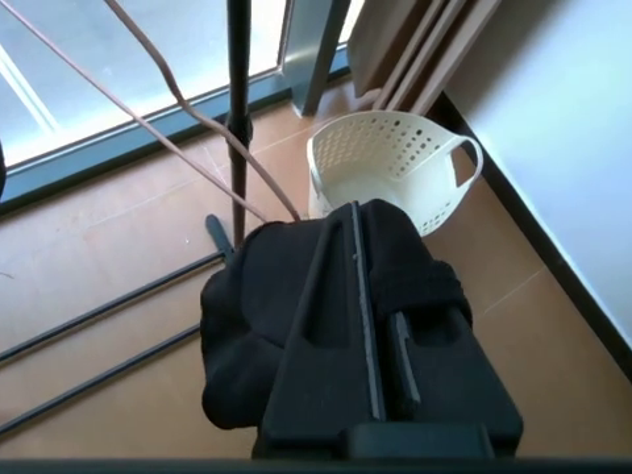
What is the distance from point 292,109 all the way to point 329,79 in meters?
0.195

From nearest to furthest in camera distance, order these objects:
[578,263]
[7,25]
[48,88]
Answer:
[7,25]
[48,88]
[578,263]

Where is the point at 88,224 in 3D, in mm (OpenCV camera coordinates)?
(-630, -35, 1216)

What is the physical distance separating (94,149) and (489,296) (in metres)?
1.319

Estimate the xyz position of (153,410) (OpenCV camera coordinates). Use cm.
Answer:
(-42.3, 45.3, 113.4)

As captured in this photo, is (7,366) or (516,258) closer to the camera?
(7,366)

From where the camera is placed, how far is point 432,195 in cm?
128.4

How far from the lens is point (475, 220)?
1480 millimetres

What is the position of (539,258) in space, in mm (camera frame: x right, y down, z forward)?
(797, 77, 1490)

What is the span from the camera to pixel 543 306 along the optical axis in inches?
56.57

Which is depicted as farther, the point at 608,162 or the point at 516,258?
the point at 516,258

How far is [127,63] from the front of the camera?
1.169m

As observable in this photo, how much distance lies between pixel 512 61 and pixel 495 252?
0.625m

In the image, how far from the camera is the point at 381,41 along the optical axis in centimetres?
128.0

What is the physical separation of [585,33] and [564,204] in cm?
52.2

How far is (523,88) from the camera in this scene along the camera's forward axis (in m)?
1.173

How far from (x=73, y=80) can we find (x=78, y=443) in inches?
35.92

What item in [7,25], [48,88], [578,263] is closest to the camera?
[7,25]

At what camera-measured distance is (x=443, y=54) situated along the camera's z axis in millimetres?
1233

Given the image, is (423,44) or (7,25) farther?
(423,44)

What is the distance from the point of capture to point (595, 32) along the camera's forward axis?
0.917 meters

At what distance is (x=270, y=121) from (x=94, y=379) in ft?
3.127

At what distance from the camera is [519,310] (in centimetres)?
141.6
